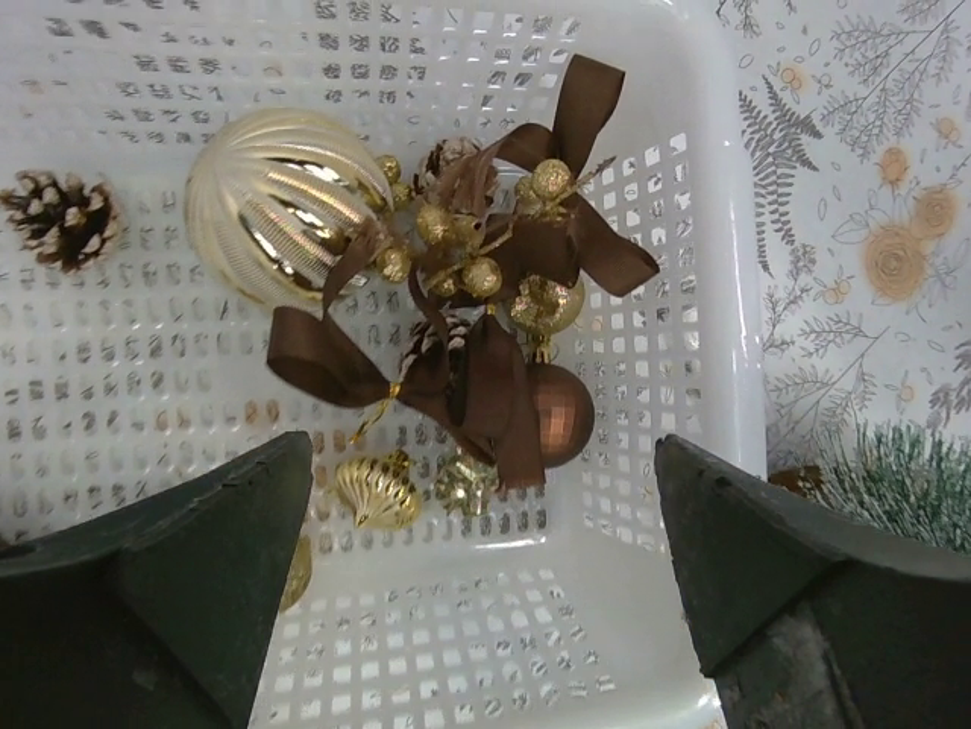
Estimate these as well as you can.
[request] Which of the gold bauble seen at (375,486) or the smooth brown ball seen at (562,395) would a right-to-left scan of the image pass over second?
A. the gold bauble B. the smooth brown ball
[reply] A.
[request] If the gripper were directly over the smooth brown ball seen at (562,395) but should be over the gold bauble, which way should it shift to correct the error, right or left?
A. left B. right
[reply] A.
